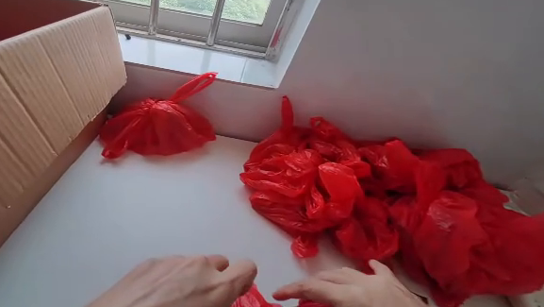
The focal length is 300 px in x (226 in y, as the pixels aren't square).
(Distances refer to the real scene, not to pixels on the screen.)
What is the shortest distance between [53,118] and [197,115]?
257mm

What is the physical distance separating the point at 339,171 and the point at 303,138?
20.4 centimetres

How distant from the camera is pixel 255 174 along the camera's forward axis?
0.471 m

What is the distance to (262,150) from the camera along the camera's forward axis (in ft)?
1.685

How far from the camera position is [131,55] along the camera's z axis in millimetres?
592

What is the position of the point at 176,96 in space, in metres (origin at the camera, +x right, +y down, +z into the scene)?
(-0.161, -0.128, 0.471)

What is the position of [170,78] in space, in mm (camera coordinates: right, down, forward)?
(-177, -174, 478)

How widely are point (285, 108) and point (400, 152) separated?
0.618 feet

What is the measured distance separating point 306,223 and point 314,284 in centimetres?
18.9

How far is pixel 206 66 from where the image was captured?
0.609 meters

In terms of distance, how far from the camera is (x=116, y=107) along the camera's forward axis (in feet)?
1.709

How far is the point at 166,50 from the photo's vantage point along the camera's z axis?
0.584m

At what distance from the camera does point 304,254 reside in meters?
0.426

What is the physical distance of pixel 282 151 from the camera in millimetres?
508

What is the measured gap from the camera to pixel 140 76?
480 millimetres

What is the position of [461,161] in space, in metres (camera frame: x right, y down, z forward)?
(0.290, 0.008, 0.552)
